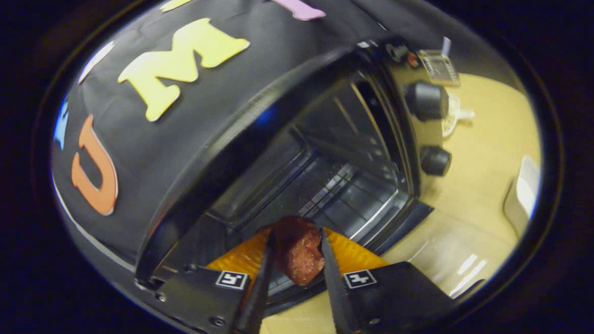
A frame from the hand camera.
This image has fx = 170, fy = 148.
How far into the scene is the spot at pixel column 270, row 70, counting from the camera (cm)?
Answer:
Roughly 38.4 centimeters.
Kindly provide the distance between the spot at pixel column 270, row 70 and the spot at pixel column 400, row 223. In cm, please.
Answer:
~48.7 centimeters
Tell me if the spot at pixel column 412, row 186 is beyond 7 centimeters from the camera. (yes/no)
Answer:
yes
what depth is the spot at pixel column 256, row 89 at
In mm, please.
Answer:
The depth is 389 millimeters.
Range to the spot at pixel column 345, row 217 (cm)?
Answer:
17.6 centimeters from the camera.
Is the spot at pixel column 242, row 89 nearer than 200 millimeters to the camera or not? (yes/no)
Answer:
no
